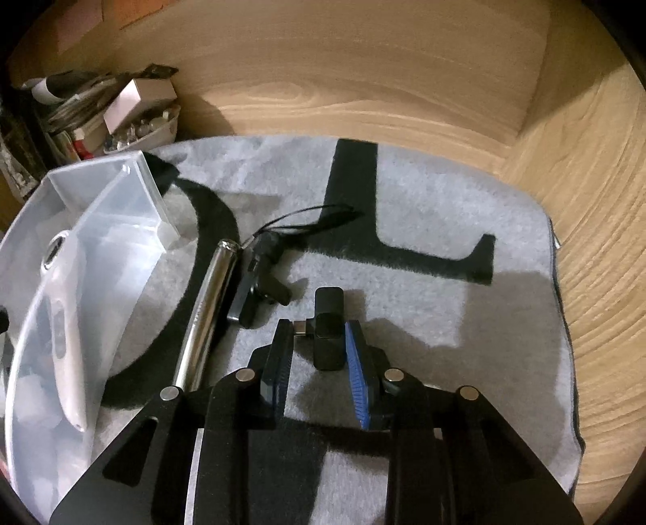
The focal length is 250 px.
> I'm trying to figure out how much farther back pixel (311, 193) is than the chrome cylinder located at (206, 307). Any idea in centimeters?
It's 6.6 cm deeper.
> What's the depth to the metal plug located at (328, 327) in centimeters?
The metal plug located at (328, 327) sits about 12.2 cm away.
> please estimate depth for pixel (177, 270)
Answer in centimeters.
The camera is 15.2 cm from pixel (177, 270).
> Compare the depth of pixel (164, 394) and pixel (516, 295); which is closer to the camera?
I'd say pixel (164, 394).
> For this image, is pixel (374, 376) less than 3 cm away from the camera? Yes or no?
no
